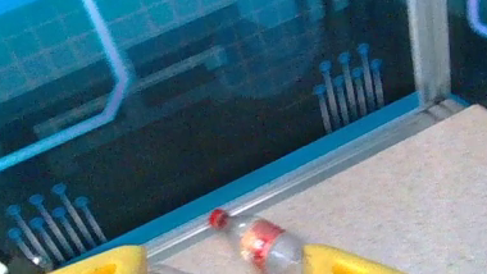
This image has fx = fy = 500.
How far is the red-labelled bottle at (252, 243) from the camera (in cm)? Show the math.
True size ~ 5.7 cm
Edges: (243, 257), (267, 221)
Size in the image = sqrt((267 - 243)**2 + (257 - 221)**2) = 43 px
Distance from the camera = focal length * true size / size in the image = 500 * 5.7 / 43 = 66.3 cm
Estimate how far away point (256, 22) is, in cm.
75.1
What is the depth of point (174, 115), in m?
0.771
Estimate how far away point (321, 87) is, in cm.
84.5
